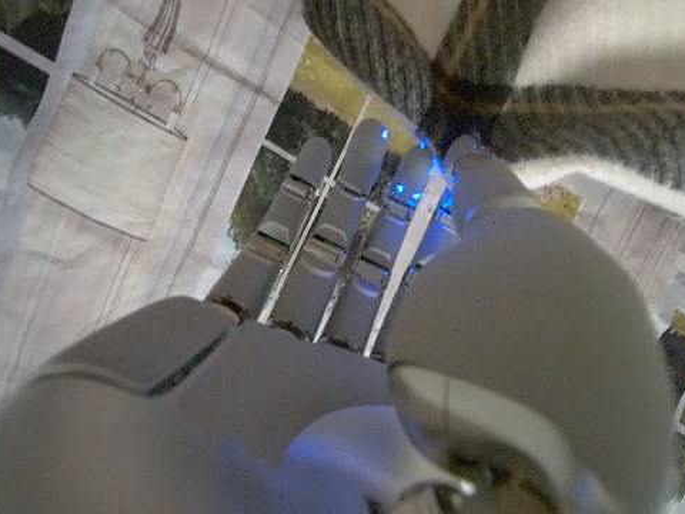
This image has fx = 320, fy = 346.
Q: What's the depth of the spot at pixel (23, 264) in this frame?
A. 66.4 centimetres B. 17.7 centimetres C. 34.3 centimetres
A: C.
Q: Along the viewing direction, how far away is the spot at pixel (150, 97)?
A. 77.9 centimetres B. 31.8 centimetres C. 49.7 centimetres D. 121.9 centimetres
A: B.
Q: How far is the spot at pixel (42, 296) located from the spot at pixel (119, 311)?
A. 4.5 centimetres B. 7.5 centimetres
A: B.
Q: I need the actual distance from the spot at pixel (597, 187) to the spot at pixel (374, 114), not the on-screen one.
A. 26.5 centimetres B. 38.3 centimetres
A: A.
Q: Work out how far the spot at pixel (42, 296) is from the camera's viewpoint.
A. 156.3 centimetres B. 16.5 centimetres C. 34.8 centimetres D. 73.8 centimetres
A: C.
